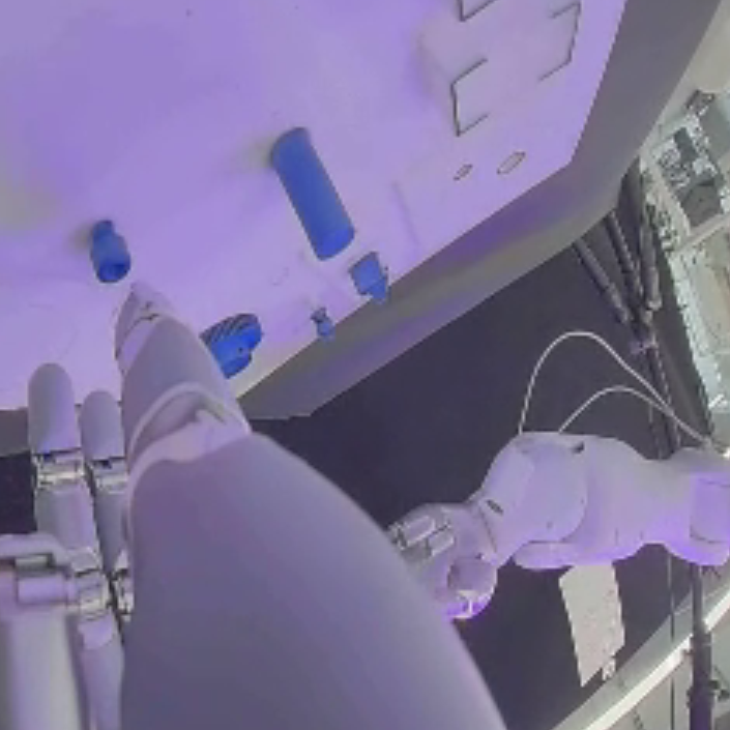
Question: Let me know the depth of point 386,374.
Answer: Around 85.3 centimeters

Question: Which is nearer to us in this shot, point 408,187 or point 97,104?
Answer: Point 97,104

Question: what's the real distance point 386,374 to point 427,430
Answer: Around 11.6 centimeters

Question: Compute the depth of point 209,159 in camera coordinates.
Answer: Around 15.3 centimeters

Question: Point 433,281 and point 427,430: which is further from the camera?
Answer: Point 427,430

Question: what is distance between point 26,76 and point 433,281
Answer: Around 44.9 centimeters

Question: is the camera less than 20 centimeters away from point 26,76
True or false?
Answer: True

